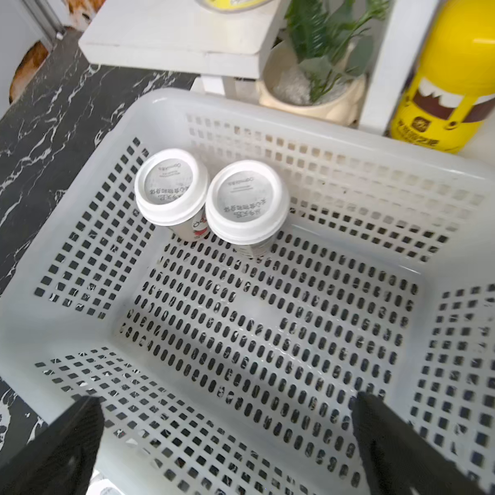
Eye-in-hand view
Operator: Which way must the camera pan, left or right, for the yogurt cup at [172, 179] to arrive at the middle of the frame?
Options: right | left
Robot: left
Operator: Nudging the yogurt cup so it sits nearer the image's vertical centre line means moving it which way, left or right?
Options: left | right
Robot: right
